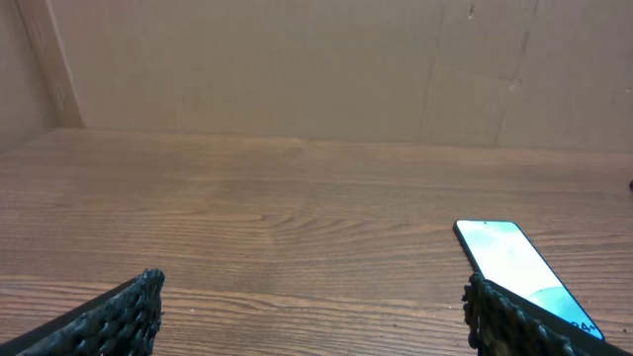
Question: Can you tell me whether the spot at pixel (372, 213) or the spot at pixel (458, 151) is closer to the camera?
Answer: the spot at pixel (372, 213)

Question: Tell me the distance between the spot at pixel (226, 177) and the spot at pixel (243, 197). In centimetres, please.
Answer: 6.4 cm

Question: closer to camera: the spot at pixel (608, 225) or the spot at pixel (71, 91)?
Answer: the spot at pixel (608, 225)

Question: Which is closer to the camera if you compare the spot at pixel (243, 197) and the spot at pixel (306, 118)?
Answer: the spot at pixel (243, 197)

Question: does the spot at pixel (226, 177) exceed 100 cm in distance from the camera
Write 1 for yes and 0 for no.
Answer: 0

